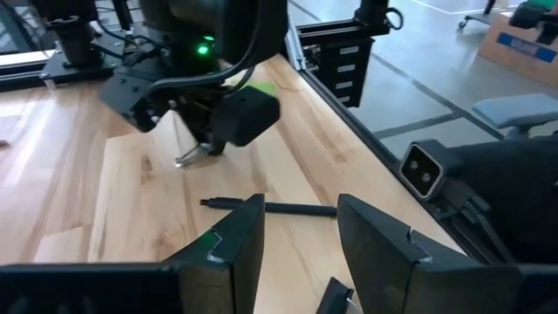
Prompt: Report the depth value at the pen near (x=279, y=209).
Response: 11.2 inches.

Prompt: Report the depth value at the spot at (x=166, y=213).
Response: 11.3 inches.

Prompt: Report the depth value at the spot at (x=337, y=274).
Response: 9.3 inches.

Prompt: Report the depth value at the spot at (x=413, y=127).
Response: 70.5 inches.

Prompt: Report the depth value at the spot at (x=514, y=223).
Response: 10.0 inches.

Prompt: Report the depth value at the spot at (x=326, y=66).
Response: 25.6 inches.

